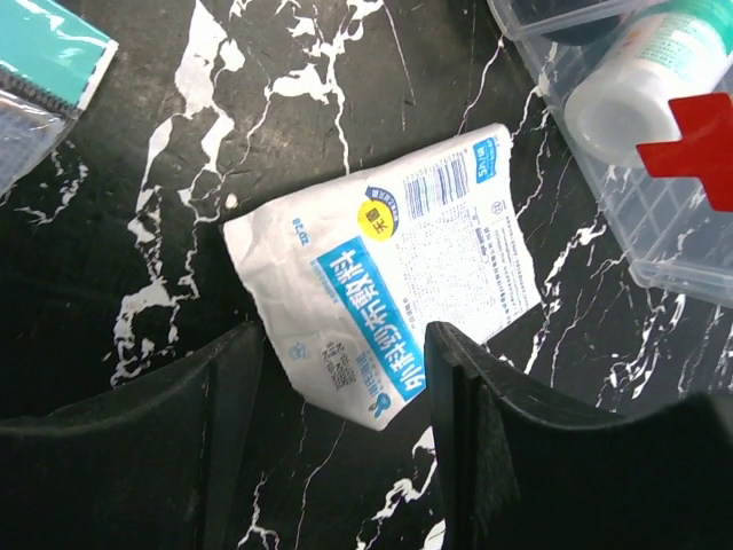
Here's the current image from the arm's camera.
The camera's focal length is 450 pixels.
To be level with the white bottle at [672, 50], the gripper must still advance 9 centimeters.
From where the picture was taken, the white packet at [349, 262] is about 15 centimeters away.
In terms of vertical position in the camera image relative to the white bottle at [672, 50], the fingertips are further down.
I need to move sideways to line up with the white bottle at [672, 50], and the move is 12 centimeters to the right.
